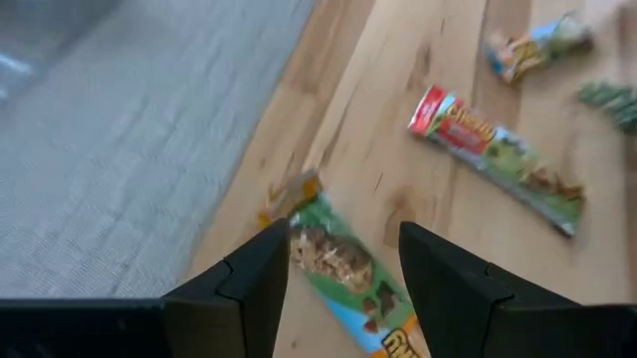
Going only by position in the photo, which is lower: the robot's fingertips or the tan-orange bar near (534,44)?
In the photo, the robot's fingertips appear lower than the tan-orange bar near (534,44).
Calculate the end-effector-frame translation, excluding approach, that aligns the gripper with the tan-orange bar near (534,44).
You'd go 16.0 centimeters right and 7.2 centimeters up.
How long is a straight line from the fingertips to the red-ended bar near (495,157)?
The gap is 14.5 centimeters.
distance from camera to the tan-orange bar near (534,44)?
I'd say 25.4 centimeters.
